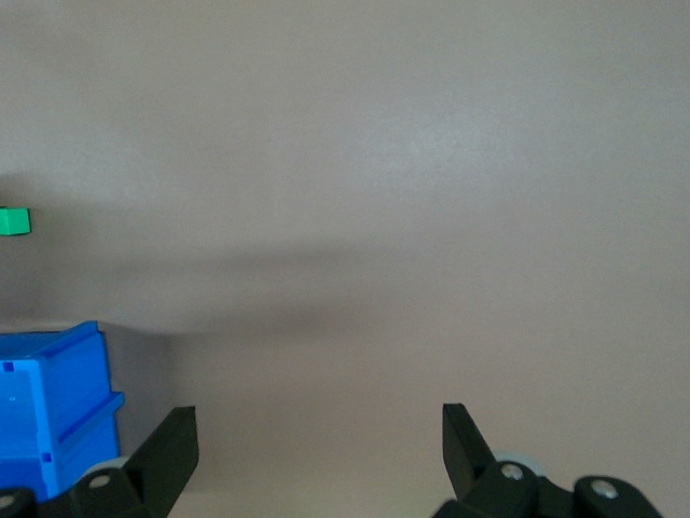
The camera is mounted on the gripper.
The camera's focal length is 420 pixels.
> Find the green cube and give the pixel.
x=14, y=220
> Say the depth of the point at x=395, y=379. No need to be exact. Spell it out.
sixty-two centimetres
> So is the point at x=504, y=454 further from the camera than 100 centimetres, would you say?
no
